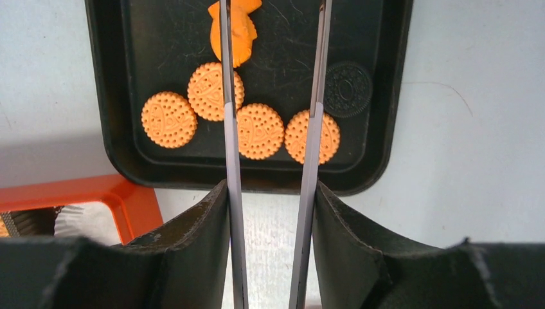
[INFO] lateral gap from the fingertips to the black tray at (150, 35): 4.0 in left
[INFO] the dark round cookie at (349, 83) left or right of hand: Right
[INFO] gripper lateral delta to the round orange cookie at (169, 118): 3.5 in left
